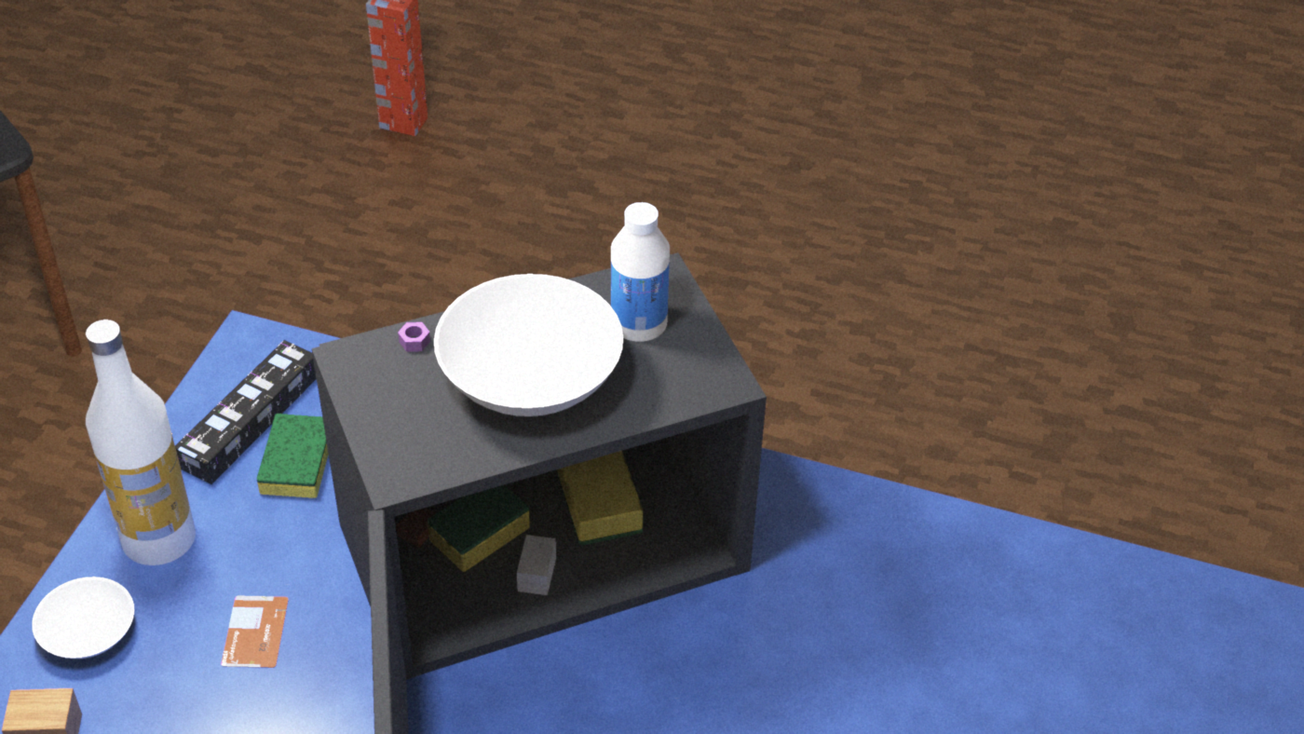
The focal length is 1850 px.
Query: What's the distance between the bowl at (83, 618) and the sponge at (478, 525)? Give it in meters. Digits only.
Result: 0.40
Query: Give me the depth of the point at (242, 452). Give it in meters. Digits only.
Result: 2.01
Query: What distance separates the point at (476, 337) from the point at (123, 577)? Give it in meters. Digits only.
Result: 0.47
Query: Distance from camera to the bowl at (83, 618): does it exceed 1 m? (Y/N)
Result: Y.
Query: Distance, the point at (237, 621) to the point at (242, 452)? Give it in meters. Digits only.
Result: 0.23
